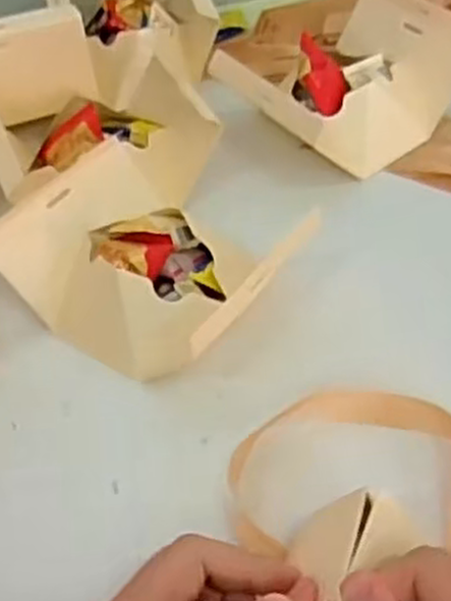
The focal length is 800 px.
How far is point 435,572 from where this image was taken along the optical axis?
1.034ft

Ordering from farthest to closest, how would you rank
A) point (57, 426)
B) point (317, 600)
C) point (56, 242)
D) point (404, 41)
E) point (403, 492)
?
point (404, 41), point (56, 242), point (57, 426), point (403, 492), point (317, 600)

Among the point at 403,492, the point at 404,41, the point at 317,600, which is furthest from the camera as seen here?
the point at 404,41

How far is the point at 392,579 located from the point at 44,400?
0.248 meters

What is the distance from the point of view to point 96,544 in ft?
1.377

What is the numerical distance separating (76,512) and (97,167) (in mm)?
242

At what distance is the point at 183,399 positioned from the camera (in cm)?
47.5

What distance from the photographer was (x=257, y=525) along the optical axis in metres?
0.417

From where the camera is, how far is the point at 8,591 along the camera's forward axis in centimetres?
40.7

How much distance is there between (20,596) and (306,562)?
0.147 meters

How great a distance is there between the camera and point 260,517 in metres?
0.419

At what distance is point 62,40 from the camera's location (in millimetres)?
603

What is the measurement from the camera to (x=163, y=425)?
1.526ft

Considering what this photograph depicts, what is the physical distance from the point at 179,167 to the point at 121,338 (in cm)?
16.3

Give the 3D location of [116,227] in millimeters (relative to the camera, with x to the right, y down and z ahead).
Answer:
(-71, -47, 530)

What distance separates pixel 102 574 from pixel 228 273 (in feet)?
0.640

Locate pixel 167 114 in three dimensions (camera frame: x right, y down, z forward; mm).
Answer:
(-44, -143, 623)

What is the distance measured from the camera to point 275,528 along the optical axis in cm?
41.6

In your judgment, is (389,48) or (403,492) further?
(389,48)

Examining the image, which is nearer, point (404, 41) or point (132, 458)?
point (132, 458)

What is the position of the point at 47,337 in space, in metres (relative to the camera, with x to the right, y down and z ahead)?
(-0.113, 0.024, 0.515)

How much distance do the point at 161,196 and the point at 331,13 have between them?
0.251 meters

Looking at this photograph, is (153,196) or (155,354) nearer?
(155,354)
